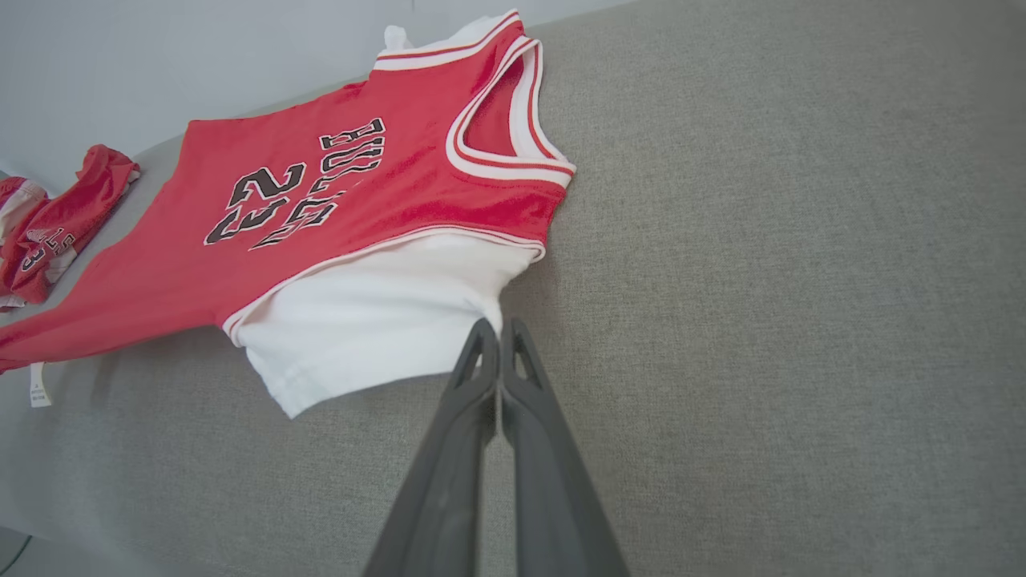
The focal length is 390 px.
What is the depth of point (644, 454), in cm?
16.7
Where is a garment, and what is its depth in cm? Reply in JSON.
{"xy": [308, 199], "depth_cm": 29.7}
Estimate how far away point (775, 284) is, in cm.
18.0
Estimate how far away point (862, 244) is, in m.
0.177
